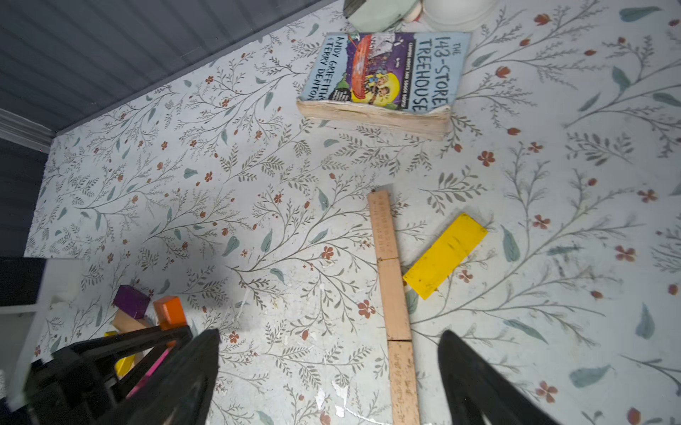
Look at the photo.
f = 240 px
Measured in real life, the narrower of the yellow block at pixel (459, 239) and the book is the yellow block.
direction to move the purple block at pixel (131, 300) to reach the book, left or right: right
Compared with the book, the orange block at pixel (166, 306) sits to the left in the photo.
Pushing the purple block at pixel (131, 300) to the yellow block at pixel (459, 239) moves it, in depth from the camera, closer
To reach the purple block at pixel (131, 300), the yellow block at pixel (459, 239) would have to move horizontally in the image, toward the left.
In this shot, the vertical image direction of the orange block at pixel (166, 306) with respect to the yellow block at pixel (459, 239) is down.
the depth move for the purple block at pixel (131, 300) to reach the orange block at pixel (166, 306), relative to the camera, is closer
Along the image's vertical axis, the purple block at pixel (131, 300) is displaced from the book in this direction: down.
